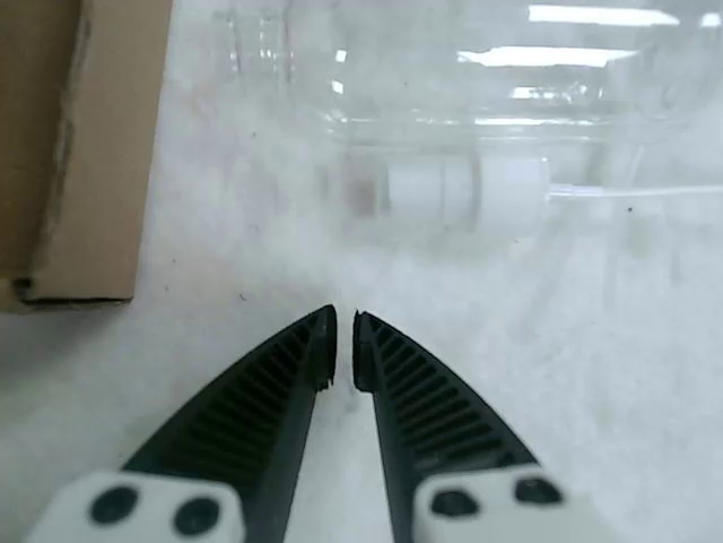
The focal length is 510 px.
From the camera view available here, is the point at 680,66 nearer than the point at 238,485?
No

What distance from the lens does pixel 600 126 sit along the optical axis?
5.98 inches

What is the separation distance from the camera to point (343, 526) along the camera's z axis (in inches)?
5.39

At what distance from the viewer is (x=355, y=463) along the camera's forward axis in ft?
0.454

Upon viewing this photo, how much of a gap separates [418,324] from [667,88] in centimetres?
10.4

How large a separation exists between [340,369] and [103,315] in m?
0.065

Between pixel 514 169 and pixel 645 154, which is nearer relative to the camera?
pixel 514 169

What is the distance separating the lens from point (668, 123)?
154mm

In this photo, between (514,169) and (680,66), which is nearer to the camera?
(514,169)

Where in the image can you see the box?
(79, 146)

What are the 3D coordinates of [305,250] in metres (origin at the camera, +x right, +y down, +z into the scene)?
(-0.019, -0.006, 0.143)

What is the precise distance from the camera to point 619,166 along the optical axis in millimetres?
152

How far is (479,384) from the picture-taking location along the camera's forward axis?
145 mm

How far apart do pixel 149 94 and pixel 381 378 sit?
0.305 feet

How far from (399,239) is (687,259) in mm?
87

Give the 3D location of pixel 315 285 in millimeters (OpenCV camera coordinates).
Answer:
(-16, 4, 142)

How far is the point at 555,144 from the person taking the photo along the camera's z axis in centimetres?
15.1

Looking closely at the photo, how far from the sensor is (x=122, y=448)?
13.4cm
